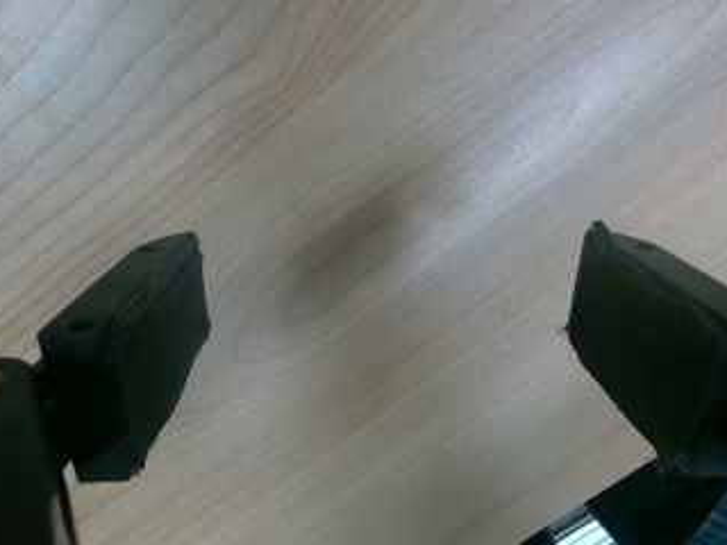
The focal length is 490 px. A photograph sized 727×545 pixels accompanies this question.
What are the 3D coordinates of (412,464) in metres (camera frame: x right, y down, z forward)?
(0.017, 0.068, 0.174)

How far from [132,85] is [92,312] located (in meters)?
0.080

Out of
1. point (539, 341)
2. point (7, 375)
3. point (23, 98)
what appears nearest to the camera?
point (7, 375)

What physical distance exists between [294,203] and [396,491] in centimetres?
11.0

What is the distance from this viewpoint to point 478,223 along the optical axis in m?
0.148

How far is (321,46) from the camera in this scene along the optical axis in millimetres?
129

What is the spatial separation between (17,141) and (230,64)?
0.062m

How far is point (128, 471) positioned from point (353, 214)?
0.295 feet

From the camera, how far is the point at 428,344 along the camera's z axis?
159 mm

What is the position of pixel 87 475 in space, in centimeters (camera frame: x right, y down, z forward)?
(-4.3, 3.1, 7.5)

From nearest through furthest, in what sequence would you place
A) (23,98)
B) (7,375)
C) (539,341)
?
1. (7,375)
2. (23,98)
3. (539,341)

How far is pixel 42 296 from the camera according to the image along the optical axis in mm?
145

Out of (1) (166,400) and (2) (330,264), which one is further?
(2) (330,264)

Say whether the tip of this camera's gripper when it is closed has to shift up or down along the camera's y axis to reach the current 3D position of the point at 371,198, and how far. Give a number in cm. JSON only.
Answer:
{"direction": "up", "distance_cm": 2.8}

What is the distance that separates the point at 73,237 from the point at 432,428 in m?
0.129

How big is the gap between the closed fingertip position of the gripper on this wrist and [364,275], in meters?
0.039

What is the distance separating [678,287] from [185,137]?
0.392 feet

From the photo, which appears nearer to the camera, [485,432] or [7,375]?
[7,375]

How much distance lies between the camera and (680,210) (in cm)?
15.1

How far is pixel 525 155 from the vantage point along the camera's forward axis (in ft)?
0.466

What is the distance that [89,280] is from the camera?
14.4 cm

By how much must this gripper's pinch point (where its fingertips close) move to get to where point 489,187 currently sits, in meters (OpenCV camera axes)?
(0.028, -0.031, 0.032)

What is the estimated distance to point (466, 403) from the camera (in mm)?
168

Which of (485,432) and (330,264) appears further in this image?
(485,432)

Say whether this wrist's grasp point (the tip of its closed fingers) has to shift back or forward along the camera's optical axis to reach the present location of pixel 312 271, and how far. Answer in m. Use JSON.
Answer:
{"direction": "forward", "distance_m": 0.036}

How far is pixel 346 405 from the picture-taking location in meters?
0.164

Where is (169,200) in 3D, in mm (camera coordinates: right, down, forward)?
(-55, -20, 139)
